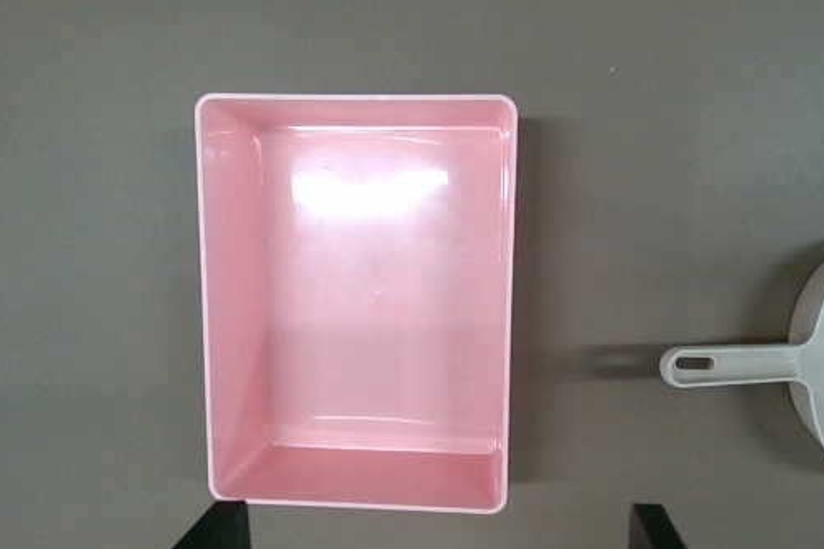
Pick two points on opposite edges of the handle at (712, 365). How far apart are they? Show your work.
Actual span ≈ 11.7 cm
Endpoints: (661, 367), (798, 364)
Span in the image = √((798 - 661)² + (367 - 364)²) = 137 px
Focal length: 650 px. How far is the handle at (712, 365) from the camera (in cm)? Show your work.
Depth = focal length · actual span / span in the image = 650 · 11.7 / 137 = 55.5 cm
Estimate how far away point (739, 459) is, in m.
0.59
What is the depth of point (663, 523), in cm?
13.8
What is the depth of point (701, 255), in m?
0.57
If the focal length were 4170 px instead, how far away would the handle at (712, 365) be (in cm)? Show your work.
Depth = focal length · actual span / span in the image = 4170 · 11.7 / 137 = 356.1 cm
